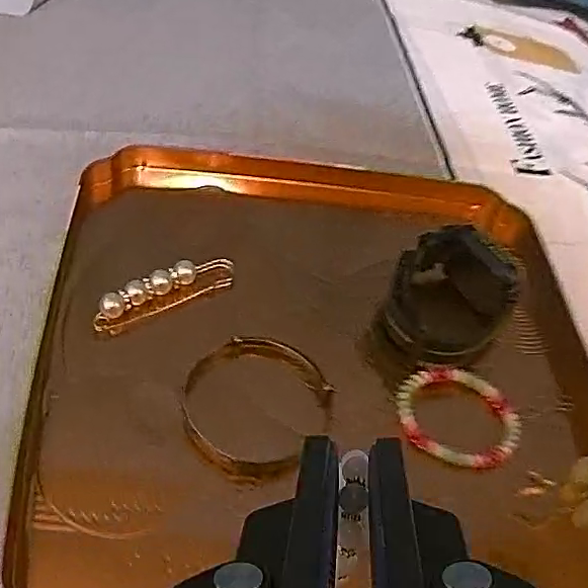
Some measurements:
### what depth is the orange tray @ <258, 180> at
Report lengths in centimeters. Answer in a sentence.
Measured from the camera, the orange tray @ <258, 180> is 34.3 centimeters away.

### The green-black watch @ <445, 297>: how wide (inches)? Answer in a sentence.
The width across the green-black watch @ <445, 297> works out to 2.4 inches.

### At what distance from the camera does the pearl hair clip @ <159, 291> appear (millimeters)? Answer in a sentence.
From the lens, the pearl hair clip @ <159, 291> is about 276 millimeters away.

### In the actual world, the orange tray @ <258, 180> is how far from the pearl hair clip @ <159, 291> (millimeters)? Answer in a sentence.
Taking depth into account, the orange tray @ <258, 180> and the pearl hair clip @ <159, 291> are 98 millimeters apart.

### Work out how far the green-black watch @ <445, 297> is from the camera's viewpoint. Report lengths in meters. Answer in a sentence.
Relative to the camera, the green-black watch @ <445, 297> sits at a depth of 0.303 meters.

